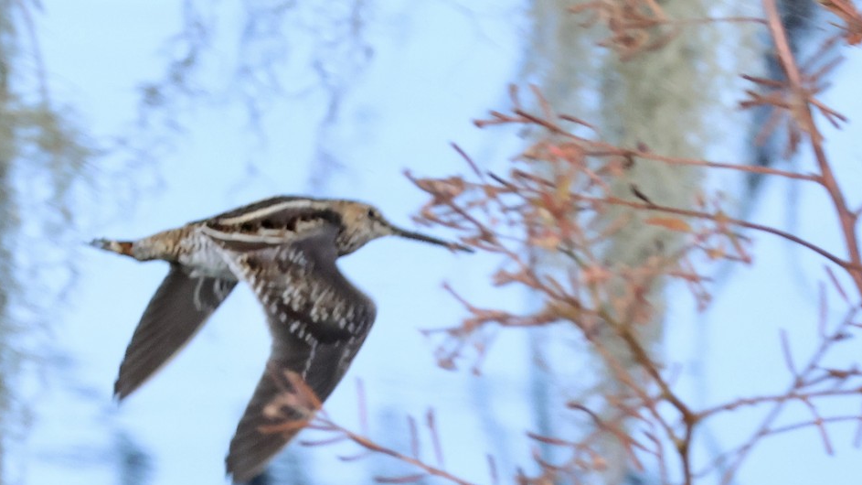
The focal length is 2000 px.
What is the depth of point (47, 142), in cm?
170.3
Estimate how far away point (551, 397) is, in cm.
179.4
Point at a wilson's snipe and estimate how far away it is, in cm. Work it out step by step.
Position in the image: (283, 292)
Opposite edges: (119, 397), (373, 207)
Span in the image = sqrt((373 - 119)^2 + (397 - 207)^2) = 317 px
Real span ≈ 22.5 cm
Depth = focal length * real span / span in the image = 2000 * 22.5 / 317 = 142.0 cm
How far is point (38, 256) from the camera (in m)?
1.741
